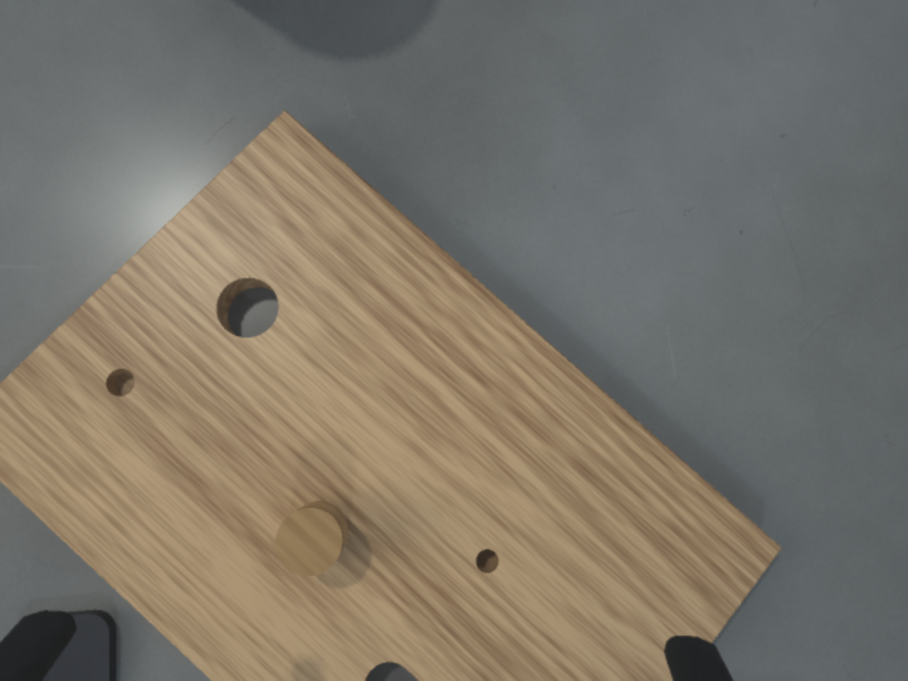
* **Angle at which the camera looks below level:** 81°
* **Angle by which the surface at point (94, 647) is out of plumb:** 90°
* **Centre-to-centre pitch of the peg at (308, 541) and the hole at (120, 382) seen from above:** 58mm
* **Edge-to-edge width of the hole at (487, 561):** 5mm
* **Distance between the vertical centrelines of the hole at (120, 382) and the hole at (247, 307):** 34mm
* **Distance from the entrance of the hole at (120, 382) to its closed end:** 5mm
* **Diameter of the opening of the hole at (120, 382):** 6mm
